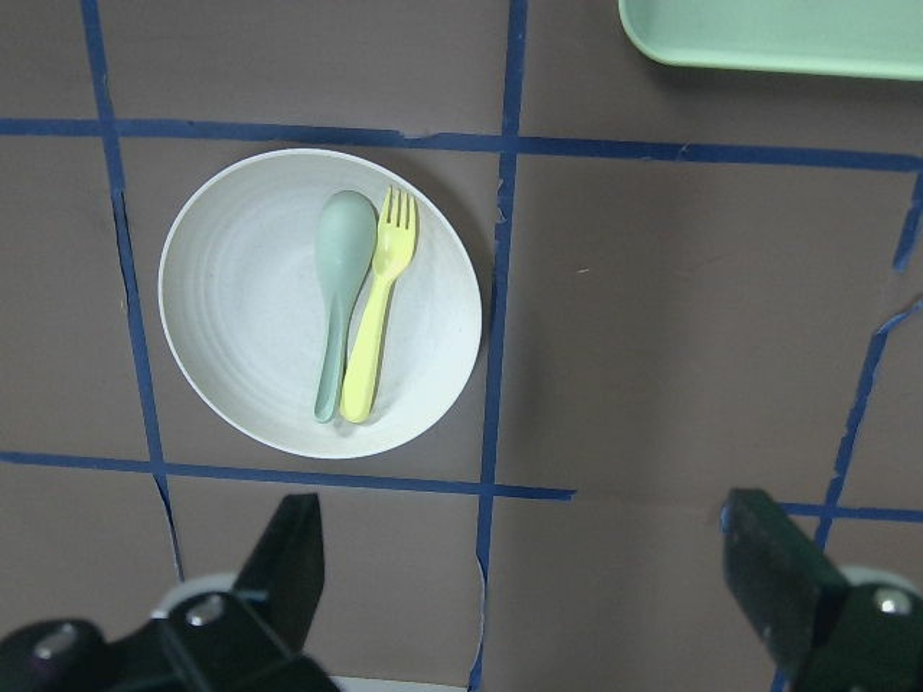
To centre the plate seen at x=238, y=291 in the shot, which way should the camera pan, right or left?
left
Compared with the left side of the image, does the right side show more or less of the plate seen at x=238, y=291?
less
